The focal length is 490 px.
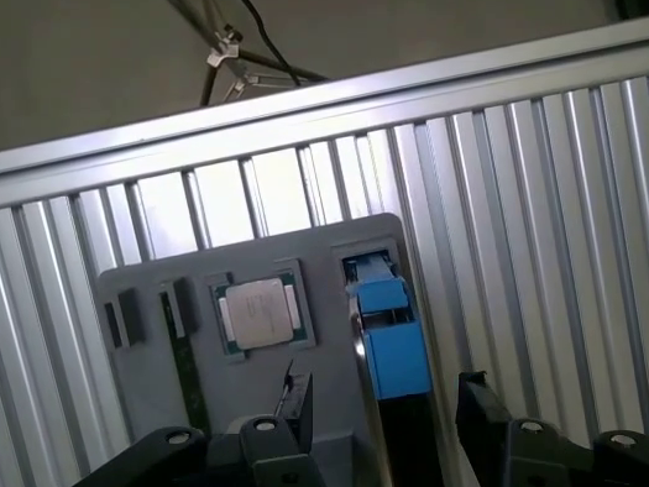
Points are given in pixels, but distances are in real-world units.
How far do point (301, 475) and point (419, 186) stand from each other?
261mm

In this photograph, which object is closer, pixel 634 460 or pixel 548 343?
pixel 634 460

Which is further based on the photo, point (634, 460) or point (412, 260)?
point (412, 260)

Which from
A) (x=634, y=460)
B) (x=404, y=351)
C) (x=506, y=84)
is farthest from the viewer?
(x=506, y=84)

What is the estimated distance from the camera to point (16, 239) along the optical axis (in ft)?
1.118

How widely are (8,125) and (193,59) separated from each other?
1.506ft

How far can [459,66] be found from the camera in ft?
1.063

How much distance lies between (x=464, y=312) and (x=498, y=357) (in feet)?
0.132

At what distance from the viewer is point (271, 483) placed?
0.287 ft

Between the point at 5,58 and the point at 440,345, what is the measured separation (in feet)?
4.123

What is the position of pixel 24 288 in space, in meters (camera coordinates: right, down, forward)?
(-0.205, 0.031, 0.342)

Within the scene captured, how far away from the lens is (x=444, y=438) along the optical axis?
1.099 feet

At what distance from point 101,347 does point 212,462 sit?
271 mm

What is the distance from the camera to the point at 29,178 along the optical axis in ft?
1.112

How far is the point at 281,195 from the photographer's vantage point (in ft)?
1.091

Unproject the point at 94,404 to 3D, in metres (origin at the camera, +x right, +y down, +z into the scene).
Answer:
(-0.158, 0.111, 0.342)

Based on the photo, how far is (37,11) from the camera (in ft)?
3.738

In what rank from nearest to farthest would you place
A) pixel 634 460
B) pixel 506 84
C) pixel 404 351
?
pixel 634 460, pixel 404 351, pixel 506 84

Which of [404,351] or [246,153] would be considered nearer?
[404,351]

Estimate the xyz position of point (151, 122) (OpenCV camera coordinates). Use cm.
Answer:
(-11.6, -8.1, 33.3)

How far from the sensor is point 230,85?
1045 mm

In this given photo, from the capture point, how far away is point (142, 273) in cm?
33.1

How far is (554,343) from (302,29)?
0.963 meters
